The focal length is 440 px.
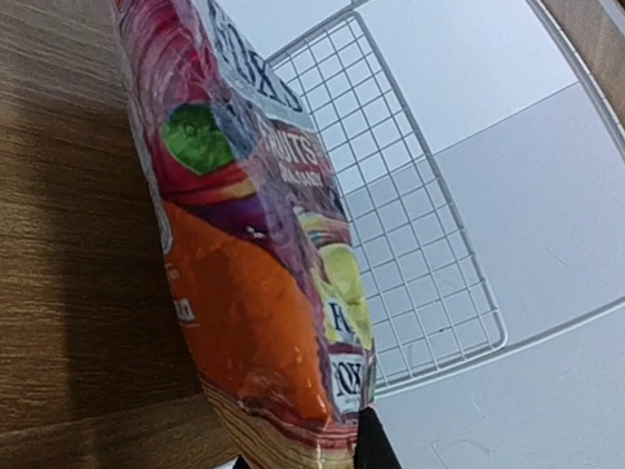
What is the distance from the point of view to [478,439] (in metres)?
0.566

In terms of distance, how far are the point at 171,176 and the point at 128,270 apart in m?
0.059

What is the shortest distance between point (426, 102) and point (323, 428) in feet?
1.989

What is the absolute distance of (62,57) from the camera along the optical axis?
11.9 cm

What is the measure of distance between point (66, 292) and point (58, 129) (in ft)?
0.158

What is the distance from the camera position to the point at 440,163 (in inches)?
28.43

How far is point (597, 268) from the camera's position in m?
0.537

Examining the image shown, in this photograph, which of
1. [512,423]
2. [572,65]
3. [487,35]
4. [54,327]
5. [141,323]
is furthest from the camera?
[512,423]

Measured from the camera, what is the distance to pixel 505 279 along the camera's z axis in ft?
2.008

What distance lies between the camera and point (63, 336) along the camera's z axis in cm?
9.0

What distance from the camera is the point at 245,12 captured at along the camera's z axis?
16.27 inches

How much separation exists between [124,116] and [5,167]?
0.170 ft

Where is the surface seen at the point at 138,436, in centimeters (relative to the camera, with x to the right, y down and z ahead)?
(-4.3, 5.0, 9.6)

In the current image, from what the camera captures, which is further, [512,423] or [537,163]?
[537,163]

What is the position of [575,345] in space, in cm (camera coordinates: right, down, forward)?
(36.6, 16.1, 53.0)

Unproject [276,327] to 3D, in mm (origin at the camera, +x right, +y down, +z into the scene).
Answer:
(-5, 14, 63)

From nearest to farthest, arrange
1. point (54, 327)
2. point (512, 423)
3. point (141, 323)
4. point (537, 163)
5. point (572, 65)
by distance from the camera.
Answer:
point (54, 327), point (141, 323), point (572, 65), point (512, 423), point (537, 163)

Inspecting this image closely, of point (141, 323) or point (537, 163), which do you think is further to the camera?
point (537, 163)

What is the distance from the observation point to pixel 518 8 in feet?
1.495

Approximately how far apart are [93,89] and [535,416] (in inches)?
25.11

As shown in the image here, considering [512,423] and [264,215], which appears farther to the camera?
[512,423]

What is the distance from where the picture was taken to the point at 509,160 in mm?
653

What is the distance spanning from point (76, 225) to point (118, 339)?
0.104 ft
